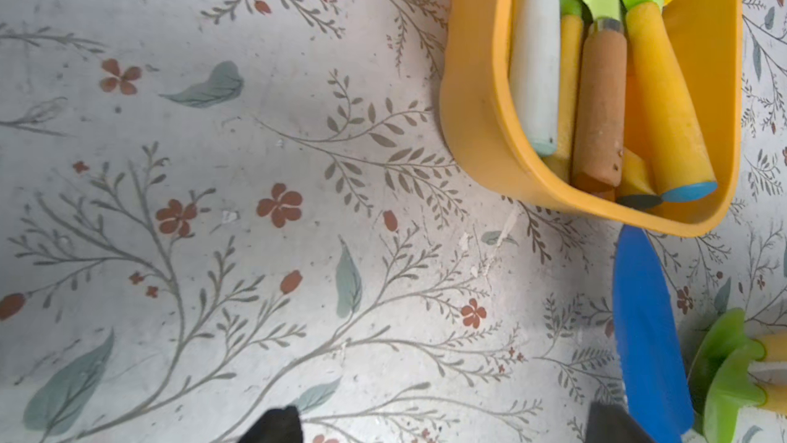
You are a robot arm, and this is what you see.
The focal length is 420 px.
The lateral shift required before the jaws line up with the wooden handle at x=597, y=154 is 7.6 cm right.
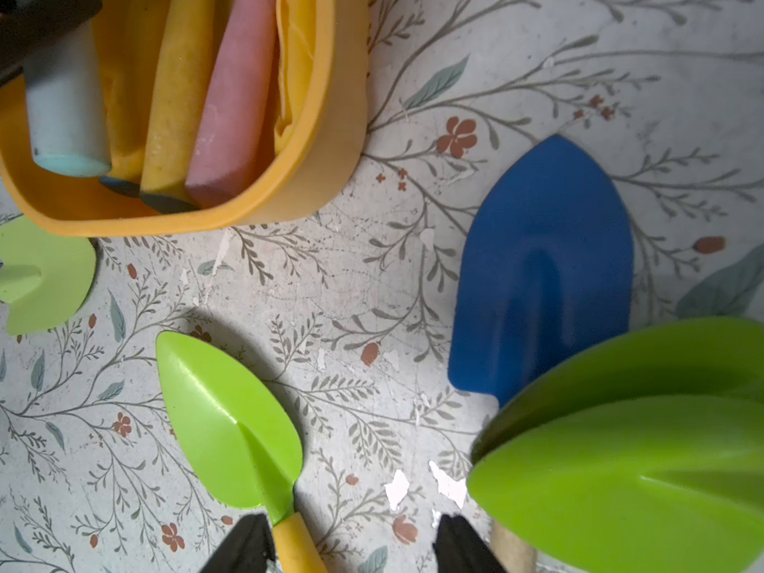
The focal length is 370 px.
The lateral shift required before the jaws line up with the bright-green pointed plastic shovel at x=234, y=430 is 6.9 cm left.
